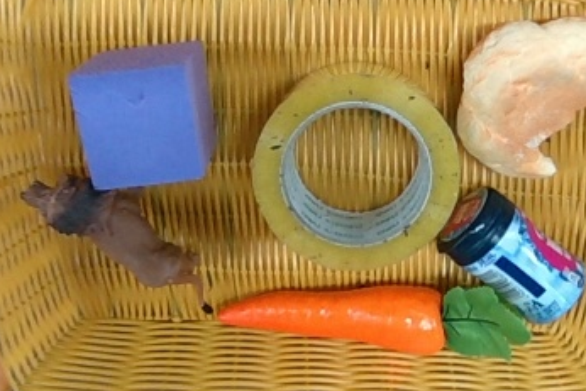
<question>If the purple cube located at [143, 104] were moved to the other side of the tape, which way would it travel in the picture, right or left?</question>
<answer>right</answer>
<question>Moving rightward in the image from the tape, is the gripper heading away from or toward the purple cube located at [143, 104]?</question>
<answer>away from</answer>
